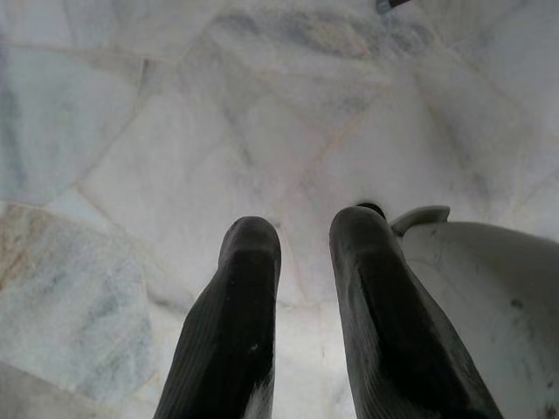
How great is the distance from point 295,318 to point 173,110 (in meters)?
0.43

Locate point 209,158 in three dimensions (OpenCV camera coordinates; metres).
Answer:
(-0.130, -0.087, 0.637)

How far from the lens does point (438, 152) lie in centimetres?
59.3

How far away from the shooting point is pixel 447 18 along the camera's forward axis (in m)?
0.58

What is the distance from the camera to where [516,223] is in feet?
1.94

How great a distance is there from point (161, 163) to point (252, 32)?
28.3 cm

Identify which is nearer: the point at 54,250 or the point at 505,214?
the point at 505,214

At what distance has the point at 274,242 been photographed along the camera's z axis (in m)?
0.10

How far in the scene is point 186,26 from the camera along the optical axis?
63.0 centimetres

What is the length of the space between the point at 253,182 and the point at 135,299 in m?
0.31

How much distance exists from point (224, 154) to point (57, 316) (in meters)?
0.45

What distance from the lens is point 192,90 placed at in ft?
2.08

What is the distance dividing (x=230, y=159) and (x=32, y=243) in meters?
0.42

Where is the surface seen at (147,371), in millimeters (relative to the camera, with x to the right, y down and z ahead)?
(-253, 309, 664)

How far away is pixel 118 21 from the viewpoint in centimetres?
64.6

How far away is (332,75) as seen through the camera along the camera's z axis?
1.981 ft

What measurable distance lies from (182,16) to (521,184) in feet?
2.13

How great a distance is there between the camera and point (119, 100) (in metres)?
0.65

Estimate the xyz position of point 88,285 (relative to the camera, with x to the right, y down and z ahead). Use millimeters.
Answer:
(-367, 150, 671)

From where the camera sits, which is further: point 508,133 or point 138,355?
point 138,355
